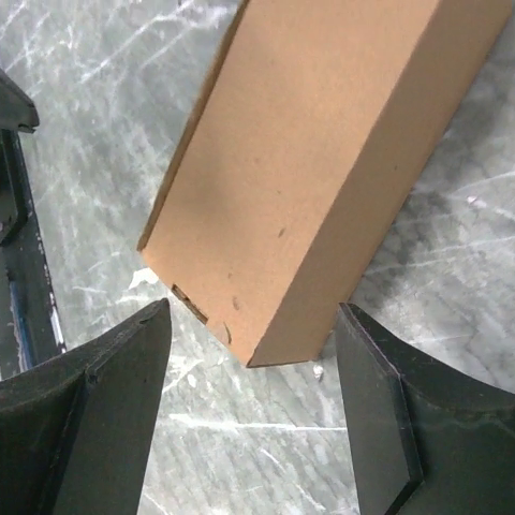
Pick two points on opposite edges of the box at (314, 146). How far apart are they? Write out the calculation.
True span ≈ 11.0 cm
Endpoints: (204, 85), (405, 198)
Span in the image = √((405 − 204)² + (198 − 85)²) = 231 px
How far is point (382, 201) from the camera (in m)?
0.20
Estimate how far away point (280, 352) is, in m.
0.21
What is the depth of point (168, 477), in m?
0.30
